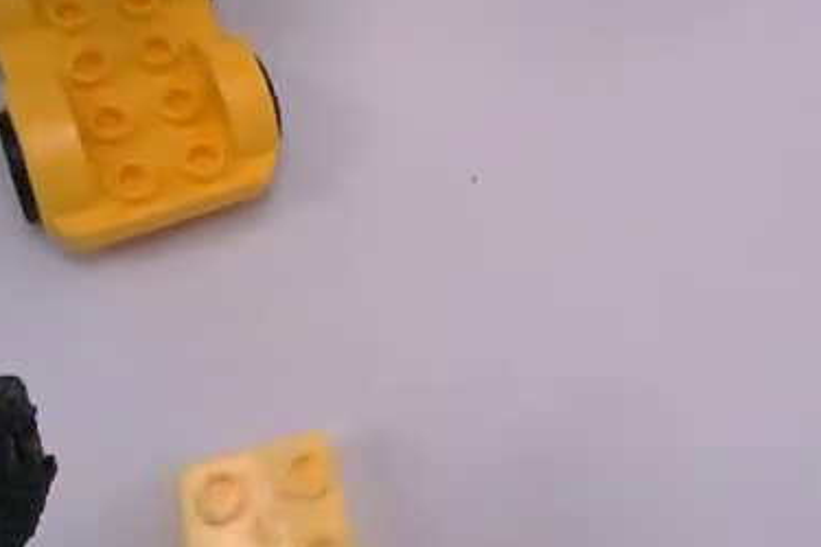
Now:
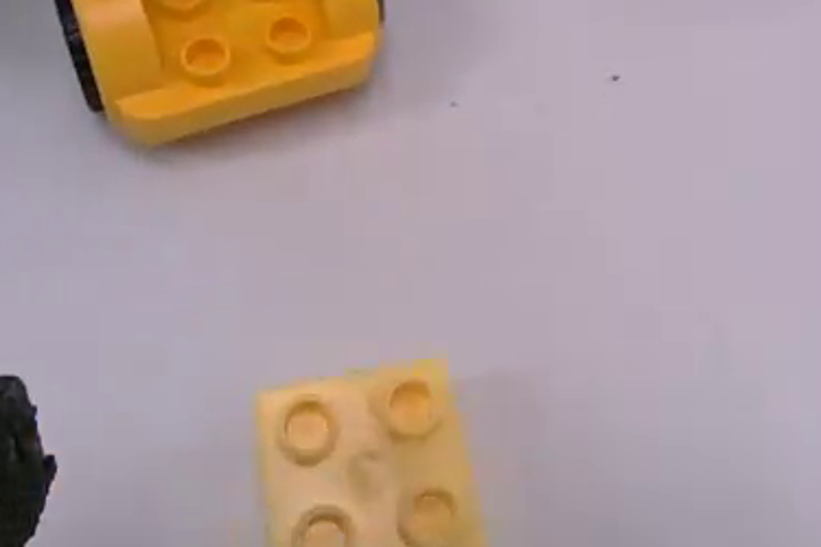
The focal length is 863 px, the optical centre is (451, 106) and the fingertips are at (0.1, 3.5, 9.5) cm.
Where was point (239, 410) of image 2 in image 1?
[158, 480]
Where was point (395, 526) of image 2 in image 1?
out of view
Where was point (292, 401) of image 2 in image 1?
[208, 476]
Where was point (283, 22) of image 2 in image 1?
[198, 148]
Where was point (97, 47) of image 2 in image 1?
[37, 169]
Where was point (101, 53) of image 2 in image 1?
[41, 175]
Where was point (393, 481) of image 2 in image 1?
[289, 534]
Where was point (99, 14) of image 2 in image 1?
[38, 140]
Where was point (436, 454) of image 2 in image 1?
[324, 510]
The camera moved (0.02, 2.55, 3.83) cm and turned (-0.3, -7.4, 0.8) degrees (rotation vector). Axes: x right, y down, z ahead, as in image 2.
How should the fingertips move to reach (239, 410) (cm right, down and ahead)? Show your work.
Same point in image 1: (158, 480)
Lens distortion: small
Without the rotation = (158, 480) rotated by (0.3, 7.4, -0.8) degrees = (283, 465)
Shift in y = 465 - 410 = 55 px
Pixels from centre = 465 - 106 = 359 px
Depth = (focal length * move down - pixels from centre * move ahead) / shift = (863 * 2.55 - 359 * 3.83) / 55 = (2200.65 - 1374.97) / 55 = 825.68 / 55 = 15.0 cm
Right of the camera = (x - centre x) * depth / focal length = (239 - 451) * 15.0 / 863 = -3.7 cm
Down from the camera = (y - centre y) * depth / focal length = (410 - 106) * 15.0 / 863 = 5.3 cm
From the fingertips = (right, down, depth) - fingertips = (-3.7, 5.3, 15.0) - (0.1, 3.5, 9.5) = (-3.8, 1.8, 5.5) cm
Would the fingertips close on that exact spot? no
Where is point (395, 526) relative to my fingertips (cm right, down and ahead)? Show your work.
Same point in image 1: out of view, so can't triangulate
Depth ~ 12.7 cm
Right of the camera = (x - centre x) * depth / focal length = (395 - 451) * 12.7 / 863 = -0.8 cm
Down from the camera = (y - centre y) * depth / focal length = (526 - 106) * 12.7 / 863 = 6.2 cm
From the fingertips = (right, down, depth) - fingertips = (-0.8, 6.2, 12.7) - (0.1, 3.5, 9.5) = (-0.9, 2.7, 3.2) cm
Would the fingertips close on that exact spot? no
